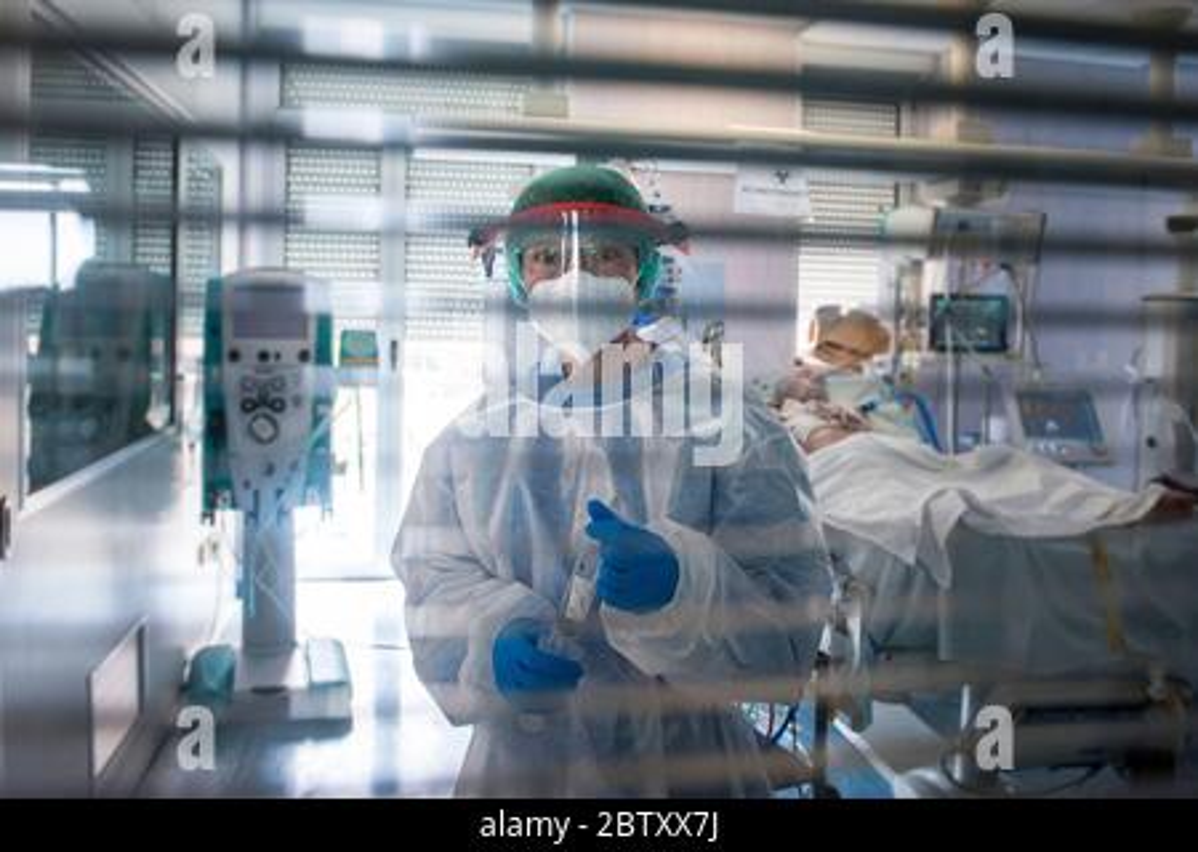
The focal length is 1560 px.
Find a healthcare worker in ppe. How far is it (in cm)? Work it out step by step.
Location: (618, 517)
Opposite edges: (560, 171), (634, 794)
Span in pixels = sqrt((634 - 560)^2 + (794 - 171)^2) = 627 px
Physical span: about 86.6 cm
Distance from the camera = focal length * physical span / span in pixels = 1560 * 86.6 / 627 = 215.5 cm
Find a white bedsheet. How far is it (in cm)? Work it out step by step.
Location: (959, 493)
Opposite edges: (813, 485), (1151, 507)
Span in pixels = sqrt((1151 - 813)^2 + (507 - 485)^2) = 339 px
Physical span: about 81.9 cm
Distance from the camera = focal length * physical span / span in pixels = 1560 * 81.9 / 339 = 376.9 cm
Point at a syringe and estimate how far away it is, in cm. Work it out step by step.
Location: (568, 621)
Opposite edges: (531, 733), (595, 547)
Span in pixels = sqrt((595 - 531)^2 + (733 - 547)^2) = 197 px
Physical span: about 26.6 cm
Distance from the camera = focal length * physical span / span in pixels = 1560 * 26.6 / 197 = 210.6 cm
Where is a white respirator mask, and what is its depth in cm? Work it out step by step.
Location: (581, 312)
Opposite edges: (531, 318), (634, 304)
Span in pixels = sqrt((634 - 531)^2 + (318 - 304)^2) = 104 px
Physical span: about 14.6 cm
Distance from the camera = focal length * physical span / span in pixels = 1560 * 14.6 / 104 = 219.0 cm
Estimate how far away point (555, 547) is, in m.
2.15
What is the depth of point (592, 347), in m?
2.19
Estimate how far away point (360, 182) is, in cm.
267.0
